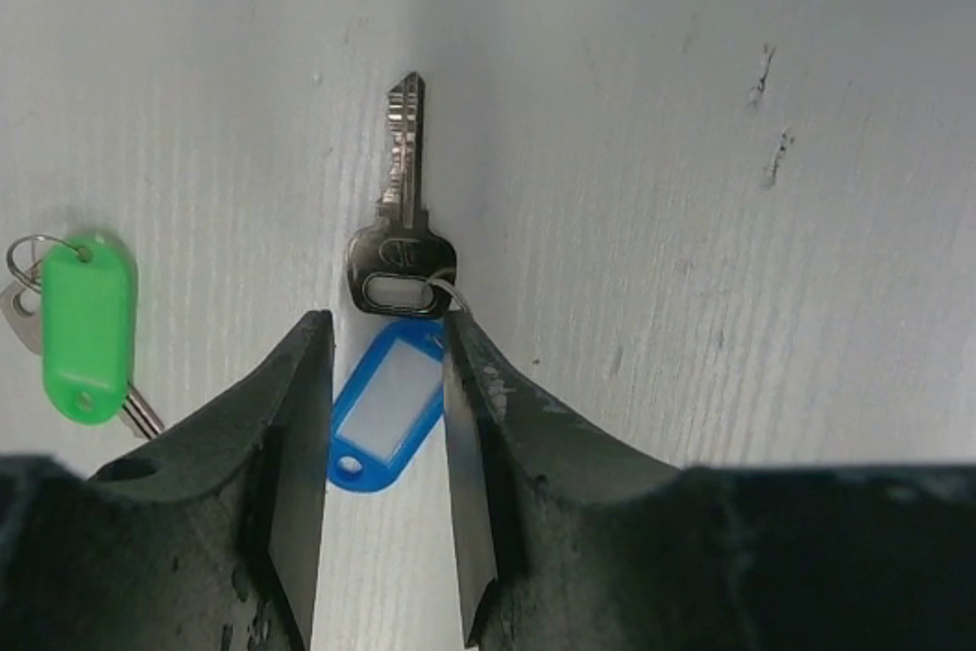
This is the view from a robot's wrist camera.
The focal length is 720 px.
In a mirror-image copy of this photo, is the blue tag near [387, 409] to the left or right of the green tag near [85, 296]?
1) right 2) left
2
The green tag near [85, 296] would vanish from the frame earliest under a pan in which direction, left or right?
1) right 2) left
1
